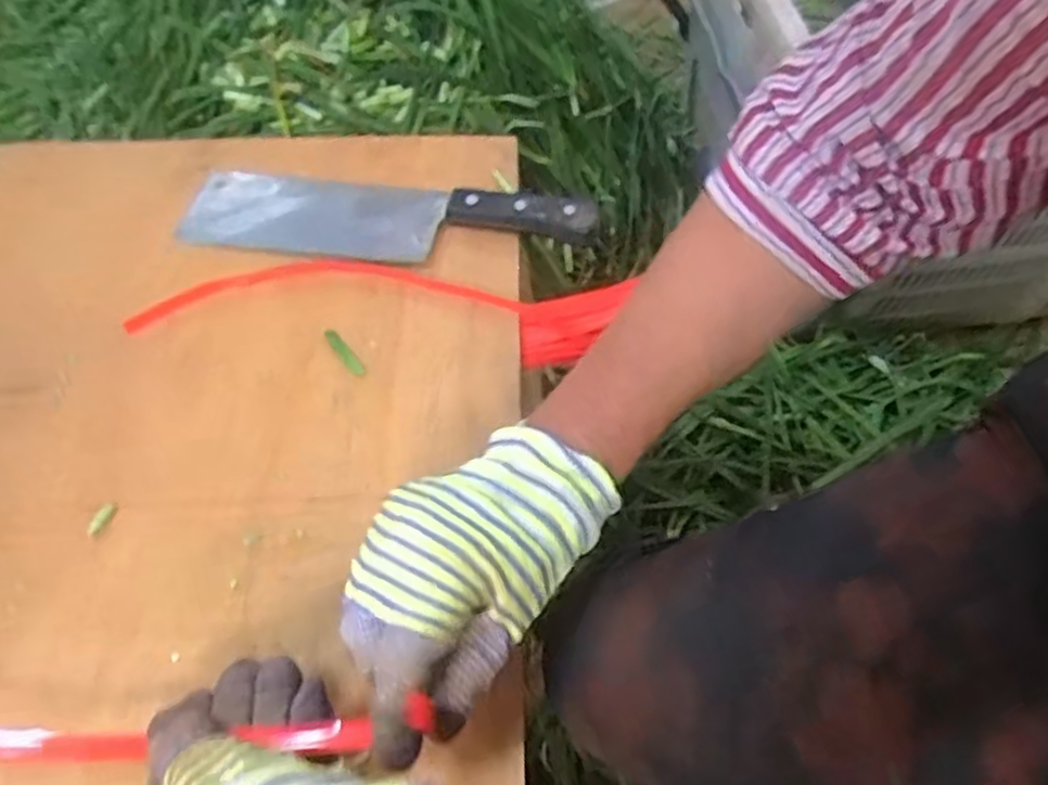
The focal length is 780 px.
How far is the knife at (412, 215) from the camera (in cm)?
52.0
